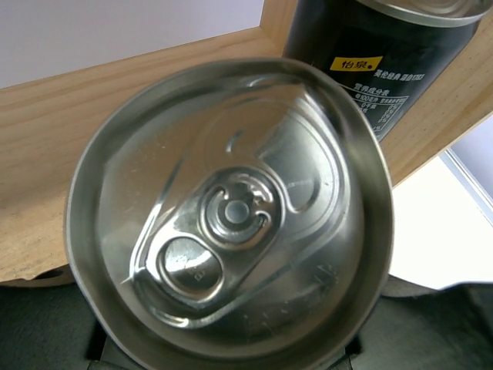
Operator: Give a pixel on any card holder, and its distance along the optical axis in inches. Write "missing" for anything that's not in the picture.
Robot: missing
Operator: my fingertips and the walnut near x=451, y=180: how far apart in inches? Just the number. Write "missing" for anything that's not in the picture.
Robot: missing
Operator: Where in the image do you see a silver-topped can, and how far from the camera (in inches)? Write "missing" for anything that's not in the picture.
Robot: x=230, y=208, 2.8 in
